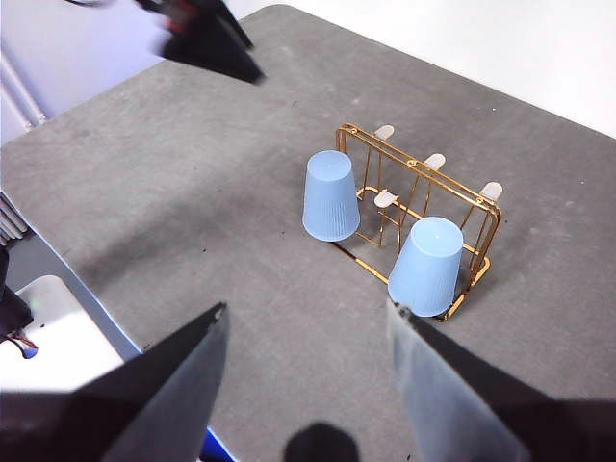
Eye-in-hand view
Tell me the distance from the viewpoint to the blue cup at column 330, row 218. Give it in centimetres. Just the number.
56.4

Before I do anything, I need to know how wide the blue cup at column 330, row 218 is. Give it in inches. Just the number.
2.6

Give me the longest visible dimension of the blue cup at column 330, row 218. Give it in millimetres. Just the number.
122

